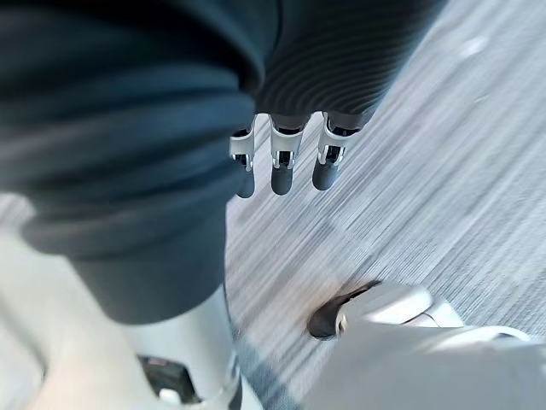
Tell me how far into the scene pixel (491, 352) sits, measured from the camera.
Options: 33 centimetres | 16 centimetres | 69 centimetres
16 centimetres

I'd like to know which is nearer the camera: pixel (397, 363) or pixel (338, 250).
Options: pixel (338, 250) | pixel (397, 363)
pixel (397, 363)

How far into the scene is pixel (484, 224), counting from the camera?
Options: 49 centimetres | 94 centimetres
49 centimetres

Is the distance from the camera to pixel (258, 236) smaller than the distance from the camera to pixel (142, 240)?
Options: No | Yes
No

how far away is pixel (370, 208) from the camera in this shot
Options: 55 centimetres | 96 centimetres | 167 centimetres
55 centimetres

